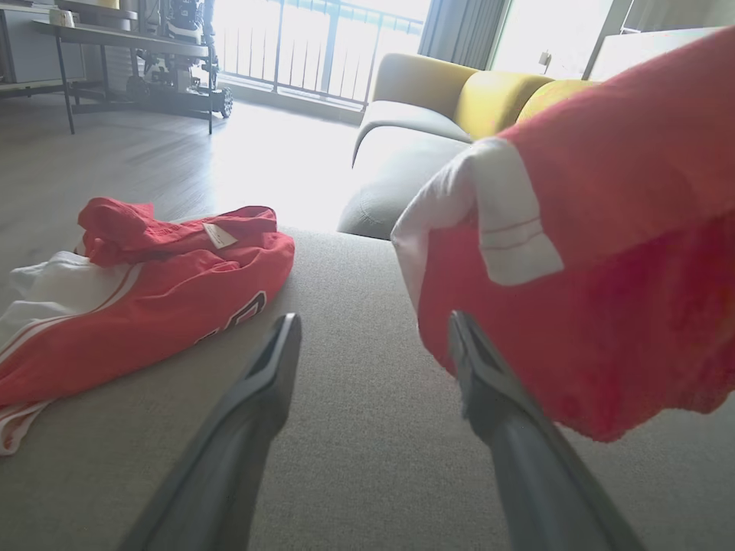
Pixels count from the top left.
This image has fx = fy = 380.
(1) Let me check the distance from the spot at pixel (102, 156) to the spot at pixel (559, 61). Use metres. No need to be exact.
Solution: 2.1 m.
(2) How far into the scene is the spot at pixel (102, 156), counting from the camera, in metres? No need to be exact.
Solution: 1.5 m.
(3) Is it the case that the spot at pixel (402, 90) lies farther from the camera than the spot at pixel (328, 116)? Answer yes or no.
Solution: No.
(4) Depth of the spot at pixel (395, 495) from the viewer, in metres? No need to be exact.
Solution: 0.2 m.
